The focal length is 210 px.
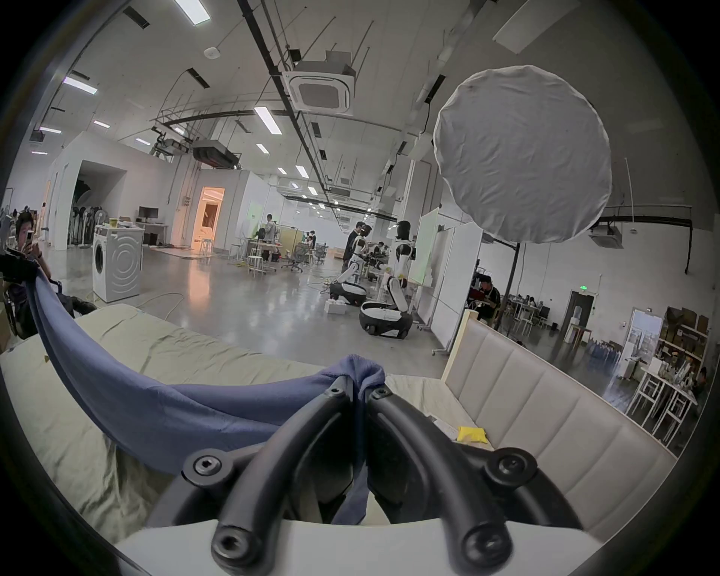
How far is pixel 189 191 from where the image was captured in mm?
5314

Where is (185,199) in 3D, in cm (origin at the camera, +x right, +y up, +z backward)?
(-597.2, 303.5, -524.9)

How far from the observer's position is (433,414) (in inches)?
27.41

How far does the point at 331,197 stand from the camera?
7.159 meters

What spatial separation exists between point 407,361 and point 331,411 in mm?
2348

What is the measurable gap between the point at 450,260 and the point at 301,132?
454.2cm

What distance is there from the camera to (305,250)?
21.418 ft

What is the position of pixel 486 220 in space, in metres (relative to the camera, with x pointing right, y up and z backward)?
(0.625, 0.335, -0.900)

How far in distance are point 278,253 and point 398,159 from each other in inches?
194.51

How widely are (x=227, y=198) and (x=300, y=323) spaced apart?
19.414ft

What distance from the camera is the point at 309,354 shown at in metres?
1.950

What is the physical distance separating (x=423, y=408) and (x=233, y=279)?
4330mm

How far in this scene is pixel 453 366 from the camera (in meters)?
0.931

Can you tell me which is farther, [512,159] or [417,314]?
[417,314]

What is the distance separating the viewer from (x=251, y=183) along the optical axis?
6.082 m

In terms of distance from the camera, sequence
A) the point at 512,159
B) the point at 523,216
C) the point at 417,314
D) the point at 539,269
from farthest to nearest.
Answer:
the point at 539,269 > the point at 417,314 > the point at 523,216 > the point at 512,159

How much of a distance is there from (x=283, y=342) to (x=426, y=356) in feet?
5.498

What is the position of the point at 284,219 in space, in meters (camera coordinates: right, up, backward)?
(-2.616, 2.370, -6.841)

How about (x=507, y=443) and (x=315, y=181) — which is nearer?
(x=507, y=443)

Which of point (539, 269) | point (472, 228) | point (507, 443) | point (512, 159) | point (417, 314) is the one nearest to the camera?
point (507, 443)

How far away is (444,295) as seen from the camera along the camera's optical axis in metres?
3.097

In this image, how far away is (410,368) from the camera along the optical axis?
6.800 ft

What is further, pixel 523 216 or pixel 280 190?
pixel 280 190
